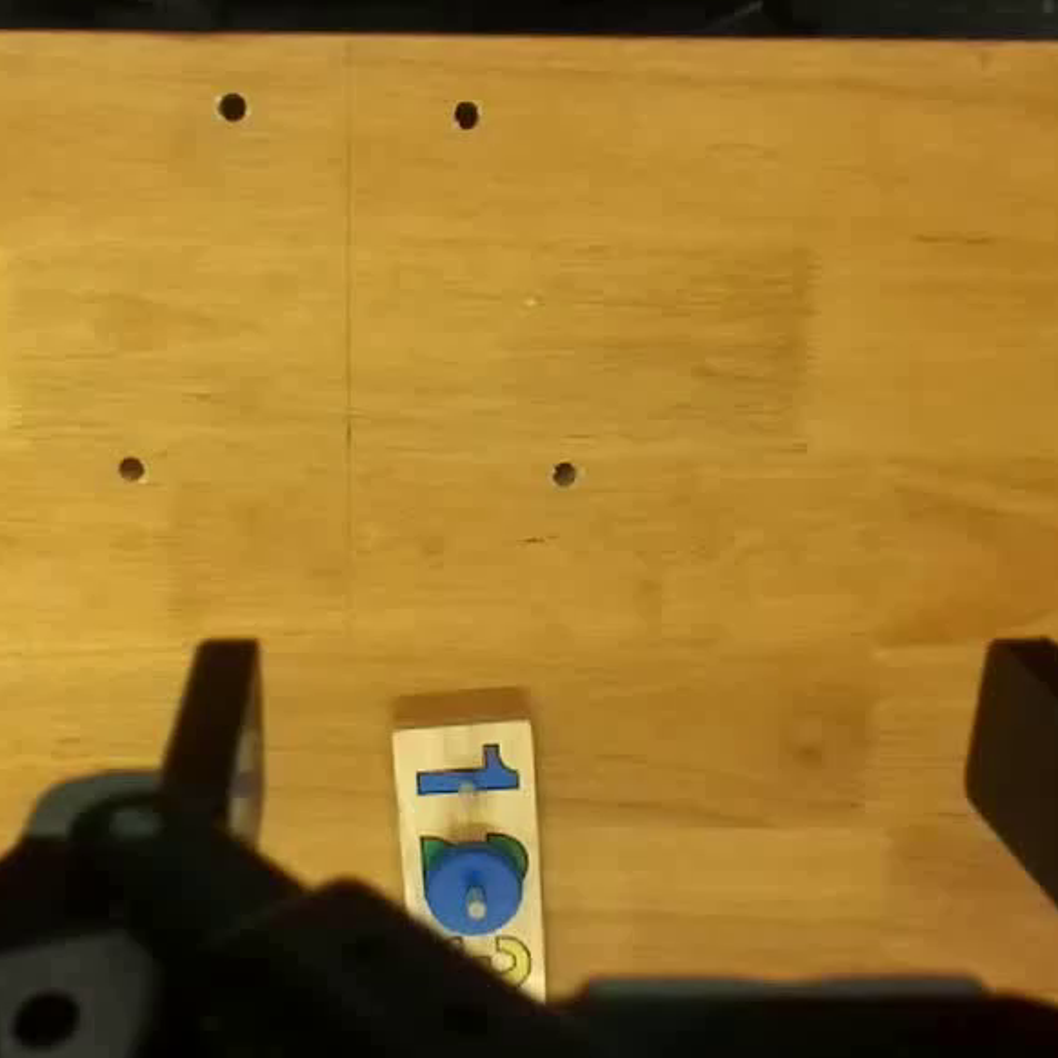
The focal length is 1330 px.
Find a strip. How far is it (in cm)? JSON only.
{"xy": [508, 824], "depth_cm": 51.9}
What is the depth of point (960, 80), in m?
0.46
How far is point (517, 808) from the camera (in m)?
0.52
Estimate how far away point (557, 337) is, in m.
0.48
